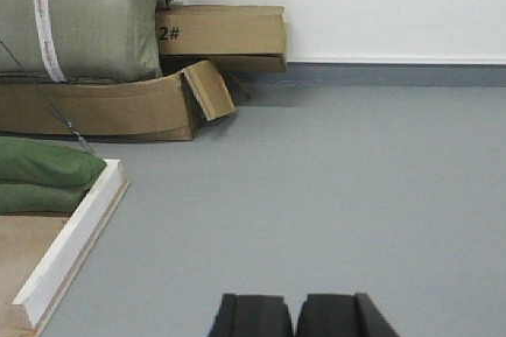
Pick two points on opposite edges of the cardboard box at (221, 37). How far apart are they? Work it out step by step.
True size ~ 24.5 cm
Endpoints: (221, 6), (221, 68)
Apparent size = 68 - 6 = 62 px
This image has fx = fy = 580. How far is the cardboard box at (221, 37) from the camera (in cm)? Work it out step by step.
Distance from the camera = focal length * true size / apparent size = 580 * 24.5 / 62 = 229.2 cm
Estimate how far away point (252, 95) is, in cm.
249.4
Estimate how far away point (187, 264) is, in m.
1.536
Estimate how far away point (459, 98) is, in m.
2.424
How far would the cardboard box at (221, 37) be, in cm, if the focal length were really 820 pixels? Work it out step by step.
Distance from the camera = focal length * true size / apparent size = 820 * 24.5 / 62 = 324.0 cm
